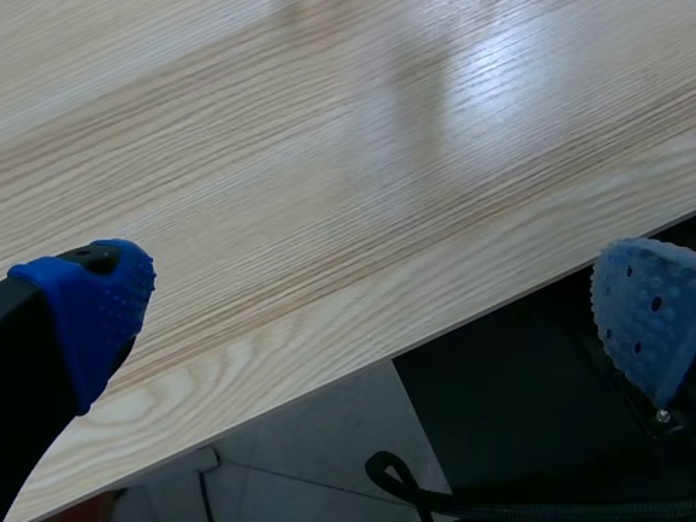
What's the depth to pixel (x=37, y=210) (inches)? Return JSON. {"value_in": 11.8}
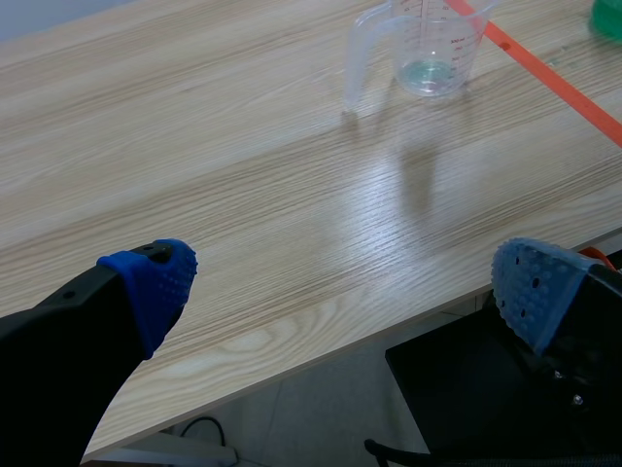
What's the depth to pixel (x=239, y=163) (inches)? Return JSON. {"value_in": 14.4}
